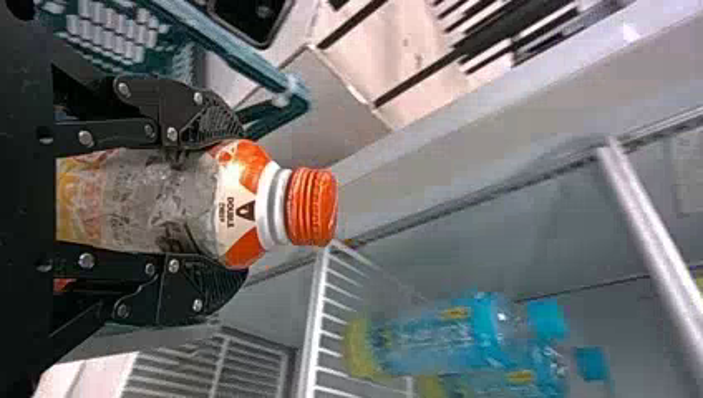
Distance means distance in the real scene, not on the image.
As the crow flies, the point at (629,357) to the point at (604,30) is 17 inches.
Looking through the camera, the point at (448,266) is about 19 inches away.
A straight line from the point at (203,359) to the point at (508,282) would be 24 inches long.
The distance from the camera to the point at (382,168) is 14 inches.
The range from the camera to the point at (203,359) is 28 inches.
Of the point at (629,357) and the point at (604,30), the camera is closer to the point at (604,30).
As the crow flies, the point at (448,266) to the point at (339,40) is 38 inches.
The distance between the camera and the point at (508,282) comes out to 20 inches.
